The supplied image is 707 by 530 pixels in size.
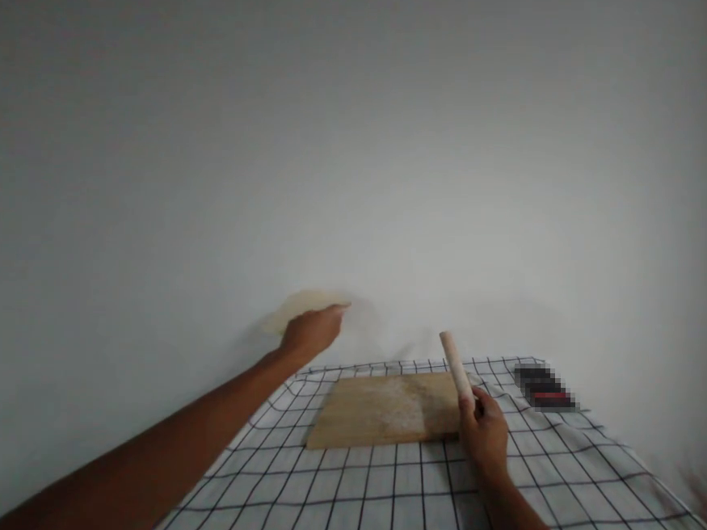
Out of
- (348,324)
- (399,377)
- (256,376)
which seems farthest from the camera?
(348,324)

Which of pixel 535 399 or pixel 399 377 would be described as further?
pixel 399 377

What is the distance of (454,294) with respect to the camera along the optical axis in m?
0.593

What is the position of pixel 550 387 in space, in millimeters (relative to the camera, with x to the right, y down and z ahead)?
(413, 348, 452)

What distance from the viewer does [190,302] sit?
0.692 m

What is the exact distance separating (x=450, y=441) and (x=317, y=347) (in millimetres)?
298

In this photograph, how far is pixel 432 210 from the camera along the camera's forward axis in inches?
23.00

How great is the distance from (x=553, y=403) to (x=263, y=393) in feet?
1.654

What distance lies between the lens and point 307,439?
45.8cm

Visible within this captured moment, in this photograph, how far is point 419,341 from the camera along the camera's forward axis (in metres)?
0.636

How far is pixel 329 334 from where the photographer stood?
423 mm

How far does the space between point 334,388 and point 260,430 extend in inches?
5.92

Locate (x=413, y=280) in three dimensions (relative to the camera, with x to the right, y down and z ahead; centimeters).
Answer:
(15.0, 5.3, 62.3)

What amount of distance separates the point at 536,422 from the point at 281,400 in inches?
19.87

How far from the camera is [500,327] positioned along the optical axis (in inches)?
22.14

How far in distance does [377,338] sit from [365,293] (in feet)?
0.531

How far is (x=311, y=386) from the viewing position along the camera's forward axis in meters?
0.631

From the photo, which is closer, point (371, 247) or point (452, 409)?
point (452, 409)

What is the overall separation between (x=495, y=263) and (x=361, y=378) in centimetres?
48.2

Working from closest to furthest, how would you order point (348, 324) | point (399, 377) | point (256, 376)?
point (256, 376) → point (399, 377) → point (348, 324)

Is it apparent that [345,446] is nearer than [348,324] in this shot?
Yes

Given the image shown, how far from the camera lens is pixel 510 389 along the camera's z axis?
0.471m

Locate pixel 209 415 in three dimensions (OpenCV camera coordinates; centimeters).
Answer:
(-14.3, 20.8, 31.0)
